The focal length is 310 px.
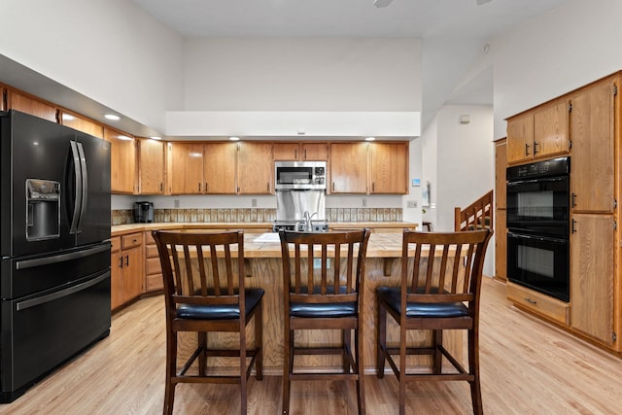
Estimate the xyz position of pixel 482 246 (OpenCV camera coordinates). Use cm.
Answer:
(89, 20, 163)

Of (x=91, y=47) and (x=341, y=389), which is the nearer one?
(x=341, y=389)

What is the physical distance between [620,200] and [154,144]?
16.9 feet

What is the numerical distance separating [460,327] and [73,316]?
2705 mm

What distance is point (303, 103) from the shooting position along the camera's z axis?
482cm

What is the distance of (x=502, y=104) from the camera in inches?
164

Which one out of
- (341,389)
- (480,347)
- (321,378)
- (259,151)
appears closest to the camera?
(321,378)

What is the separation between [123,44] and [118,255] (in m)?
2.32

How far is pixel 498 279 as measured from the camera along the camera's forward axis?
4.64 meters

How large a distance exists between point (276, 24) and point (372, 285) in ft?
12.6

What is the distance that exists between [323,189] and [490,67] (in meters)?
3.13

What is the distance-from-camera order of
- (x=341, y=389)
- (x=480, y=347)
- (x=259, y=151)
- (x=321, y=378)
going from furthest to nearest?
(x=259, y=151) → (x=480, y=347) → (x=341, y=389) → (x=321, y=378)

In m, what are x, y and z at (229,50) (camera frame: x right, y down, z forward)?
(-1.24, -2.41, 4.78)

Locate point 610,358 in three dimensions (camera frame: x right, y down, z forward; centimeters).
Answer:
(233, 117, 243)

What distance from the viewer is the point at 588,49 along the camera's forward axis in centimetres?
290

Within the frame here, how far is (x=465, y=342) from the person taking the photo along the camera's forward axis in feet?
9.11

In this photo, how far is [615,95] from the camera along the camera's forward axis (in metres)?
2.43

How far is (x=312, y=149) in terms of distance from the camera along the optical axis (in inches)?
183

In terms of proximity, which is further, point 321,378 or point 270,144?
point 270,144

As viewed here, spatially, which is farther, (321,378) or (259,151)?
(259,151)

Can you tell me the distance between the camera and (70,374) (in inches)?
88.0

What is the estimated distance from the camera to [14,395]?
6.34 ft

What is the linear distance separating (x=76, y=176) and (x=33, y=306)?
94 centimetres
